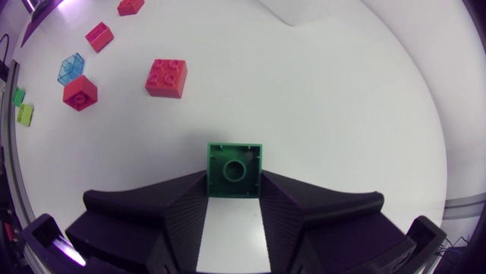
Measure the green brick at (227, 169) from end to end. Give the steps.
Real size ≈ 3.1 cm
Edges: (207, 169), (260, 171)
Apparent size = sqrt((260 - 207)^2 + (171 - 169)^2) = 53 px
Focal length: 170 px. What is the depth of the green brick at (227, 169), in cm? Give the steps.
Distance = focal length * real size / apparent size = 170 * 3.1 / 53 = 9.9 cm
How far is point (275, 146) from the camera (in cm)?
15.3
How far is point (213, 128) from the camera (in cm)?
15.1
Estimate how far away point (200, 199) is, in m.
0.08
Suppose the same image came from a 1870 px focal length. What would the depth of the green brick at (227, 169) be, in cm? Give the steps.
Distance = focal length * real size / apparent size = 1870 * 3.1 / 53 = 109.4 cm
